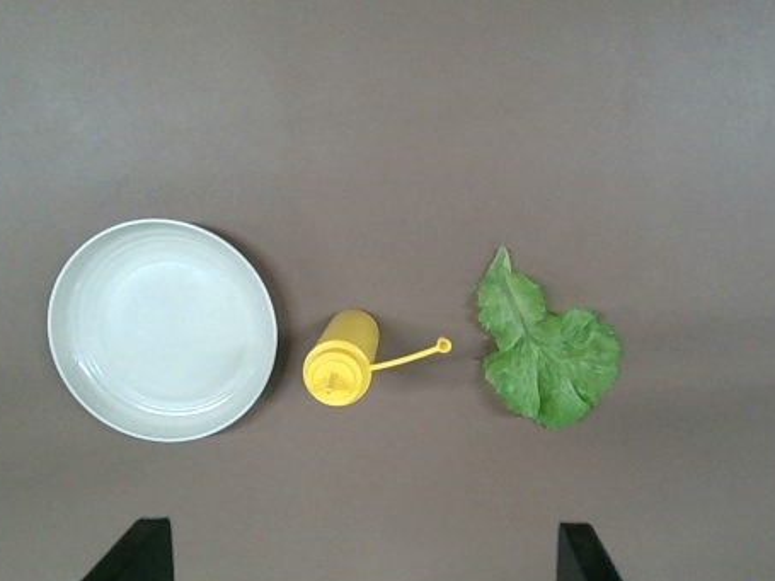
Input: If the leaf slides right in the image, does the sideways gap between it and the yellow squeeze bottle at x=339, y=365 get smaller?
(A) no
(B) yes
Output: (A) no
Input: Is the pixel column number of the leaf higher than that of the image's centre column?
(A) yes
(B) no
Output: (A) yes
